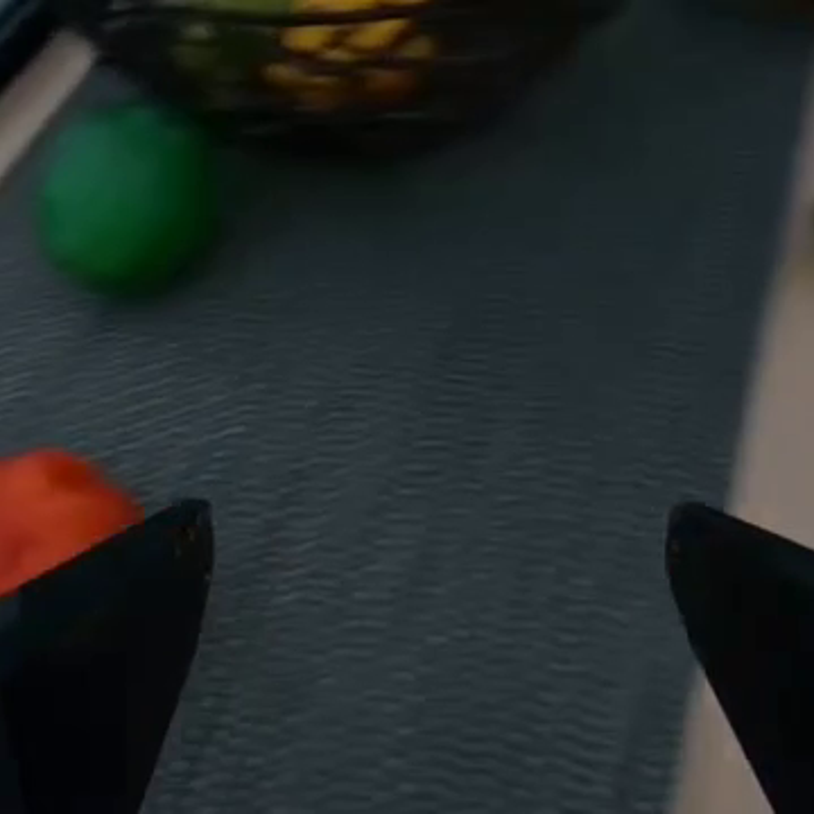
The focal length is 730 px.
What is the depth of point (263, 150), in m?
0.352
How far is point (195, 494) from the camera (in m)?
0.279
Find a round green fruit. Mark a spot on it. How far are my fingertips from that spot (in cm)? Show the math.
Where the fingertips would meet: at (452, 541), depth ~ 11.0 cm
Round green fruit: at (125, 211), depth ~ 27.7 cm
Forward = object depth - fingertip depth = 27.7 - 11.0 = 16.7 cm
Right of the fingertips ~ -10.9 cm
Down from the fingertips ~ -9.6 cm
Distance = sqrt(forward**2 + right**2 + down**2) = sqrt(16.7**2 + (-10.9)**2 + (-9.6)**2) = 22.1 cm
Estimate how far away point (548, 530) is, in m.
0.270
